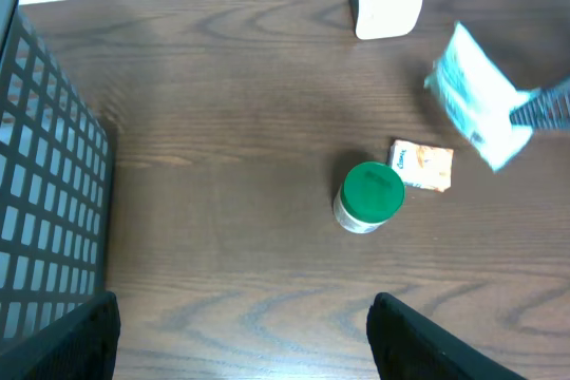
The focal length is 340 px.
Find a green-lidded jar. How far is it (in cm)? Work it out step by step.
Position in the image: (371, 194)
Opposite edges: (346, 177), (388, 219)
Size in pixels = √((388 - 346)² + (219 - 177)²) = 59 px
Actual size ≈ 6.2 cm
Distance = focal length × actual size / size in pixels = 340 × 6.2 / 59 = 35.7 cm
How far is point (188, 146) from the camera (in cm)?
50.6
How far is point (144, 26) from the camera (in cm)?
58.4
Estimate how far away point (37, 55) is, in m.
0.307
